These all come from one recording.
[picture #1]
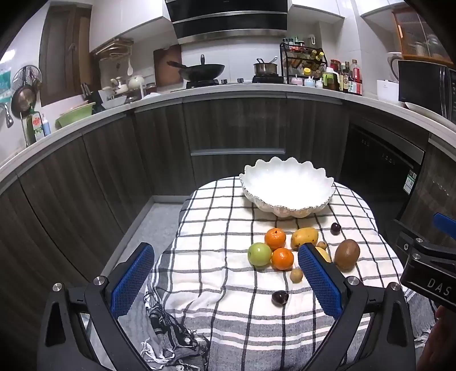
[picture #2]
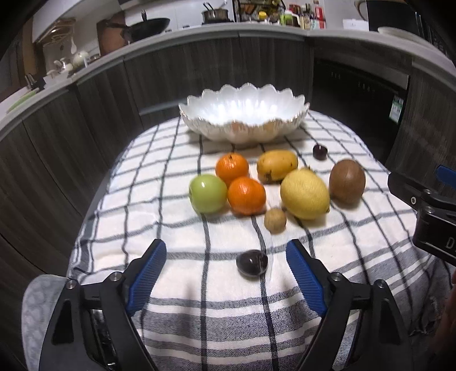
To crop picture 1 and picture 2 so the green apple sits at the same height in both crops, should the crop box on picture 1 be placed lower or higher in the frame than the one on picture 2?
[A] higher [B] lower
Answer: B
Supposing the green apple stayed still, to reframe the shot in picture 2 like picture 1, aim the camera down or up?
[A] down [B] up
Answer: B
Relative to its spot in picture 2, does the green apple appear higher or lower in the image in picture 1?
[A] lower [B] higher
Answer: A
